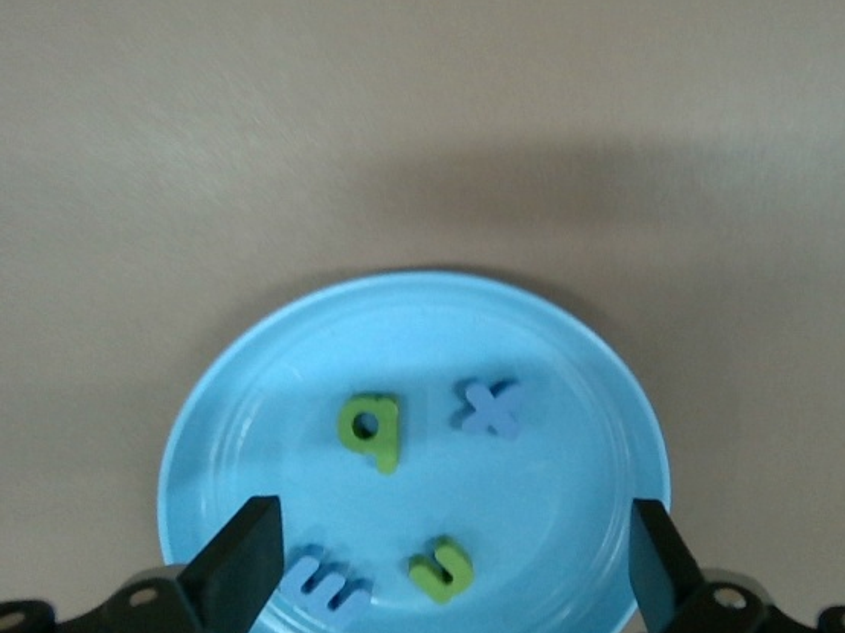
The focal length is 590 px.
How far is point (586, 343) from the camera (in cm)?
22.4
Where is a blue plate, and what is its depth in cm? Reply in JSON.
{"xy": [534, 504], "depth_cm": 26.0}
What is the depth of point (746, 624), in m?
0.098
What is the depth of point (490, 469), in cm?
25.4
